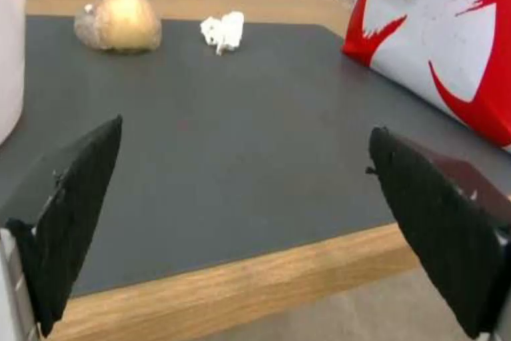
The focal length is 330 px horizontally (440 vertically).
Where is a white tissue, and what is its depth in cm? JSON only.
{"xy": [223, 33], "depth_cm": 43.4}
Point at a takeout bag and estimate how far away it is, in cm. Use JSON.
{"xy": [445, 21], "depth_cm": 33.0}
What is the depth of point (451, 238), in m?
0.086
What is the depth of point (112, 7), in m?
0.371
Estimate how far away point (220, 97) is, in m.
0.337
